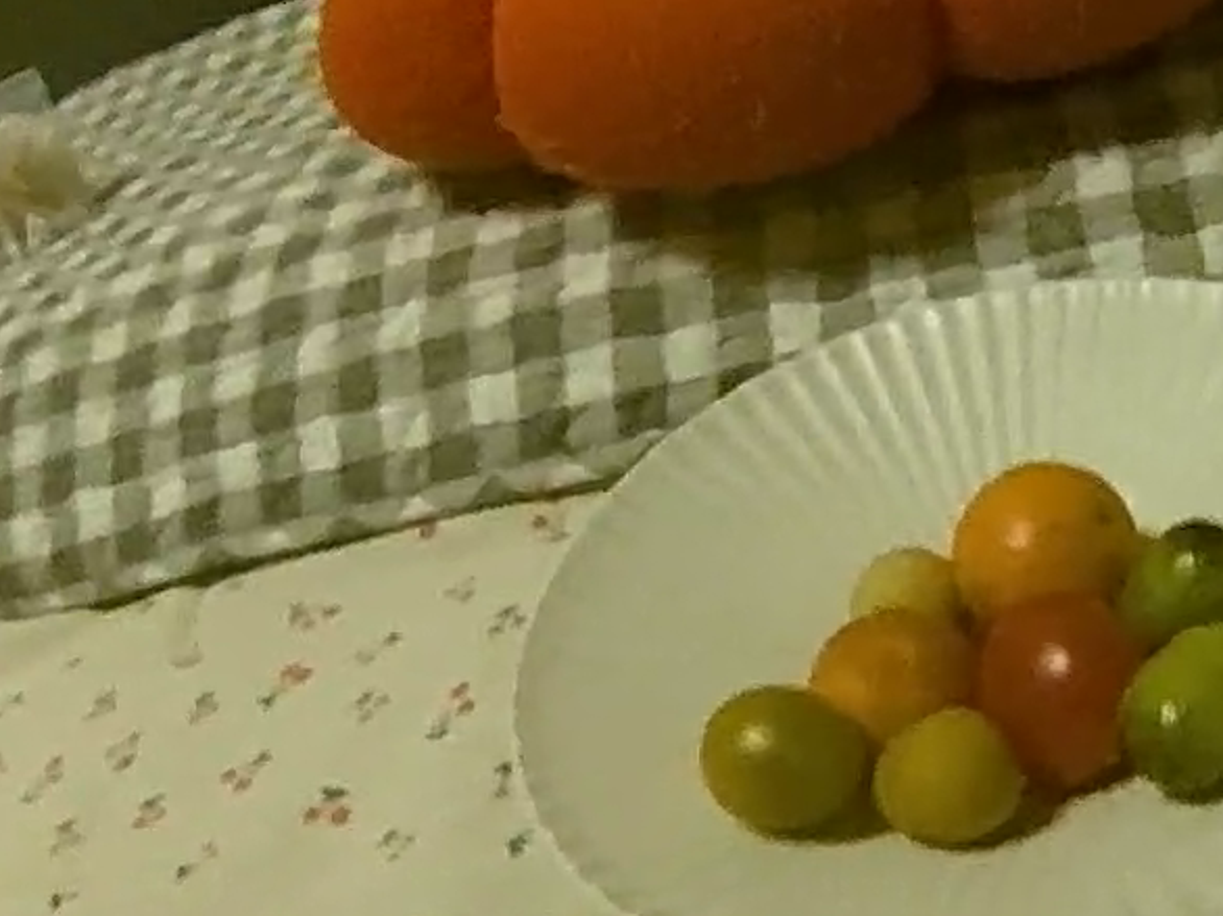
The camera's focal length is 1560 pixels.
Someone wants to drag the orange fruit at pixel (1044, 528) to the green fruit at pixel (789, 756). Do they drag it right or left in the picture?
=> left
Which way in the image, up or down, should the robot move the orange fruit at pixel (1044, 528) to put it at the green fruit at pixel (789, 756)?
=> down
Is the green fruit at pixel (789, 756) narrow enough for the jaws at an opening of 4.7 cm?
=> yep
